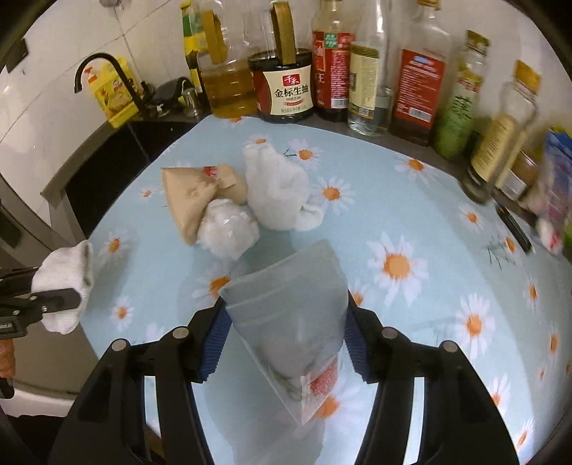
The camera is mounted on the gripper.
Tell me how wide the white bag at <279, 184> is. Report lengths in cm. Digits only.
5.8
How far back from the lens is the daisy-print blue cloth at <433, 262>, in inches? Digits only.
6.9
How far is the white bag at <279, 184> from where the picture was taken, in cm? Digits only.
17.2
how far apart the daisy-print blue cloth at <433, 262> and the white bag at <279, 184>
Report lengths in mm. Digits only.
162
